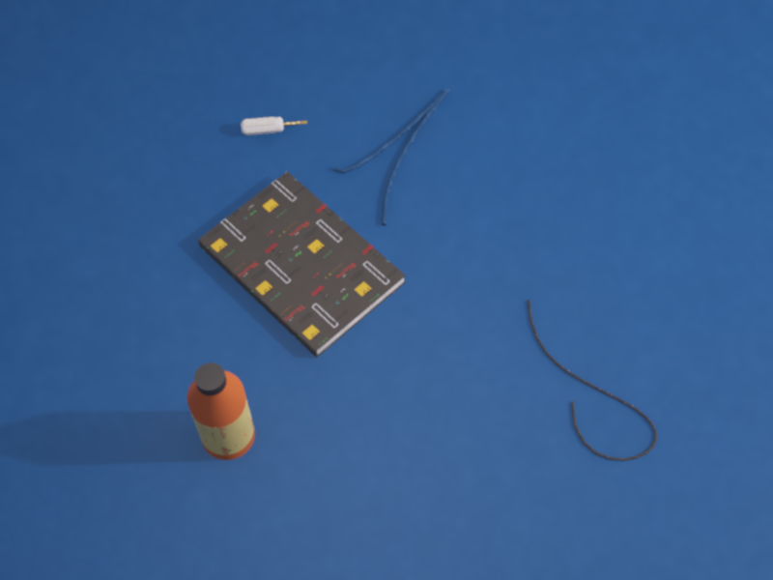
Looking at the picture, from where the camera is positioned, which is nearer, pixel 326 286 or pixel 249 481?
pixel 249 481

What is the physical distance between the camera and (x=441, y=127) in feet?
4.85

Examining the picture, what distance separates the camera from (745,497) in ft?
4.05

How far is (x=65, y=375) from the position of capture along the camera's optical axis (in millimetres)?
1308

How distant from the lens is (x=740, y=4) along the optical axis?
1.58 meters

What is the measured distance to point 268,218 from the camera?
4.565 feet

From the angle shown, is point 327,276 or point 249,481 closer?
point 249,481

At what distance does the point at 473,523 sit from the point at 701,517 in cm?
23.8

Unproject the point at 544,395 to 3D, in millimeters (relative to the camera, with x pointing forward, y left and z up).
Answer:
(1293, -175, -117)

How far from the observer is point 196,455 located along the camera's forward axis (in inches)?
49.59

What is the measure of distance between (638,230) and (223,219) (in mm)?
495

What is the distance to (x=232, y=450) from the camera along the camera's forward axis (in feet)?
4.06

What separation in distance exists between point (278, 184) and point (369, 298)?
0.636ft

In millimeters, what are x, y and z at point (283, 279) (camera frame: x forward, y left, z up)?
(1350, 119, 12)

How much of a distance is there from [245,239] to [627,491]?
0.52 metres

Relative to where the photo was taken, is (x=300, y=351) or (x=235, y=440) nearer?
(x=235, y=440)

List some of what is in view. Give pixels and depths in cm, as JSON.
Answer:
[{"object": "book", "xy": [301, 263], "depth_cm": 136.0}, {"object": "bottle", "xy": [220, 412], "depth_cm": 116.3}]

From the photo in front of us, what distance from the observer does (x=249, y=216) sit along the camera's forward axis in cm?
139.4
